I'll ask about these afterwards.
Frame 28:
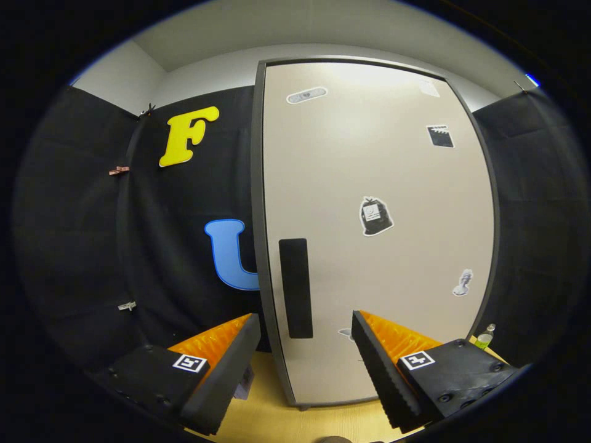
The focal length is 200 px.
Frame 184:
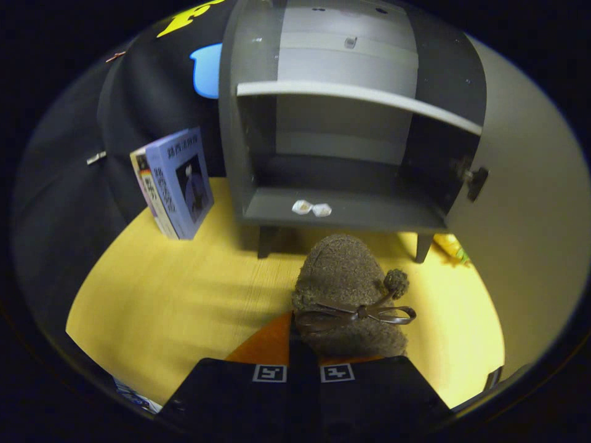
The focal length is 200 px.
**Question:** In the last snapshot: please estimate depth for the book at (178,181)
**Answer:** It's 34.1 centimetres away.

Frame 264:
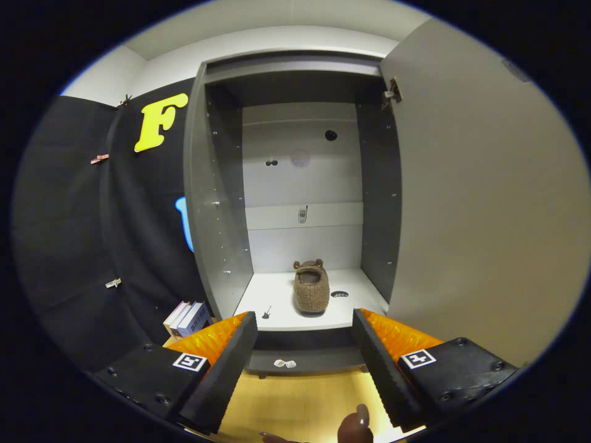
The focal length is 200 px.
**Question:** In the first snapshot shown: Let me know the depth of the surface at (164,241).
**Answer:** Around 68.6 centimetres.

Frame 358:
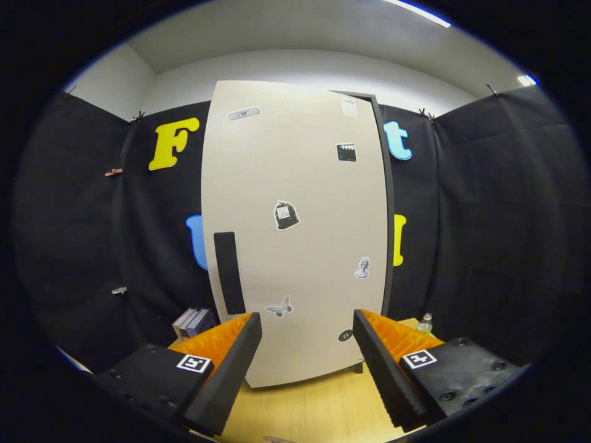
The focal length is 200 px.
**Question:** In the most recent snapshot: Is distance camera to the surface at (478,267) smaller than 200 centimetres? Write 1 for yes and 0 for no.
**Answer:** 1

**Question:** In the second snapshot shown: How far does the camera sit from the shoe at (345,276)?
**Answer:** 13.1 centimetres or so.

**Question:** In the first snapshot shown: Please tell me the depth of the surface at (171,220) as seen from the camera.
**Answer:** About 69.7 centimetres.

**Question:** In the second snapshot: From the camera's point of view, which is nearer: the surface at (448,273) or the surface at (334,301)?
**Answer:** The surface at (334,301) is nearer the lens.

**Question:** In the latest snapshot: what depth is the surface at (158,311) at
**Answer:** That's 76.3 centimetres.

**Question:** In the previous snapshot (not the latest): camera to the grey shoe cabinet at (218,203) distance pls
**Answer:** The depth is 38.6 centimetres.

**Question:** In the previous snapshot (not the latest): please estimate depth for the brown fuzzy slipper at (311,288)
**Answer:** It's 37.7 centimetres away.

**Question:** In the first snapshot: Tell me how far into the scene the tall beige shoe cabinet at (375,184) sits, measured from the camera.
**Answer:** Its depth is about 23.5 centimetres.

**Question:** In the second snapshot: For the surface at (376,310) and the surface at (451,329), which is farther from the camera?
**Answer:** Farther: the surface at (451,329)

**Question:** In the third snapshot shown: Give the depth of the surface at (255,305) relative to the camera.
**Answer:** I'd say 42.0 centimetres.

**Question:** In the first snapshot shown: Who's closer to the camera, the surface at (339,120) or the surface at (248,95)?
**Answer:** The surface at (339,120).

